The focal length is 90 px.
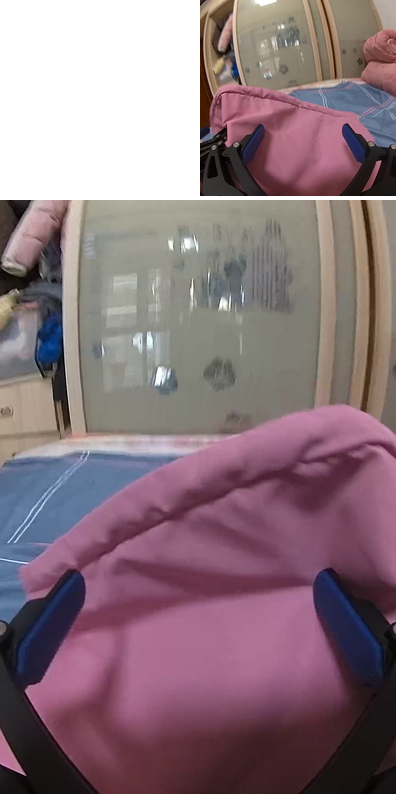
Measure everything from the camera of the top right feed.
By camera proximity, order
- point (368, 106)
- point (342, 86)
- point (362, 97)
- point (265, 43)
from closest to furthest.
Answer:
1. point (368, 106)
2. point (362, 97)
3. point (342, 86)
4. point (265, 43)

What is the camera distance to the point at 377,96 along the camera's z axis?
40.8 centimetres

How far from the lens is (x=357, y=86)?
0.581 meters

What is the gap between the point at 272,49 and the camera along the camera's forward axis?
2.458 ft

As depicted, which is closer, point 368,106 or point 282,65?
point 368,106

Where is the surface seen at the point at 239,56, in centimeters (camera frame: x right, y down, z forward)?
(-60.3, -41.4, 74.1)

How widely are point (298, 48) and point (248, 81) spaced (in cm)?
59.7

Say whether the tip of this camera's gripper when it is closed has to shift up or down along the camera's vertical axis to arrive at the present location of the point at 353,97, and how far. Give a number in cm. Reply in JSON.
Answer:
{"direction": "up", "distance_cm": 3.9}

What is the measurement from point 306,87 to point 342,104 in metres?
0.378

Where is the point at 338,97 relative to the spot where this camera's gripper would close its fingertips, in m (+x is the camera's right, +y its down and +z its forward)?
(0.238, -0.041, 0.396)

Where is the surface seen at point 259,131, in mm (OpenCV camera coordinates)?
(-47, 40, 100)

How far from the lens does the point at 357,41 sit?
0.711m

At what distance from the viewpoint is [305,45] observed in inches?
29.37

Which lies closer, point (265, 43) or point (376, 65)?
point (376, 65)

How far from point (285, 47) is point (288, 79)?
1.001ft

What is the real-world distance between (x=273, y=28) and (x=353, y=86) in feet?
2.841

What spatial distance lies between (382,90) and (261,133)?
2.144 ft

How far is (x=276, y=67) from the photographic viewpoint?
0.824 m

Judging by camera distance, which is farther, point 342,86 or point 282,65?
point 282,65

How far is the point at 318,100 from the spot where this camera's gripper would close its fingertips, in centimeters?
42.4

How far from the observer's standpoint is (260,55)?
760 mm

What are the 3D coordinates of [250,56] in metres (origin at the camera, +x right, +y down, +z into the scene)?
(-0.466, -0.397, 0.758)

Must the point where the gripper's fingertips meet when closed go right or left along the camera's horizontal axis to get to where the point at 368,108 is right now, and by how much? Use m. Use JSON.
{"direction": "right", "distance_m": 0.336}

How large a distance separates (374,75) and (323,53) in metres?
0.517

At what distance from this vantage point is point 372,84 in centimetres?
55.5

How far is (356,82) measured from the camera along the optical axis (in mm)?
678

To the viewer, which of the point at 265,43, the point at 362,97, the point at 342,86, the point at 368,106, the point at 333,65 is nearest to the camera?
the point at 368,106
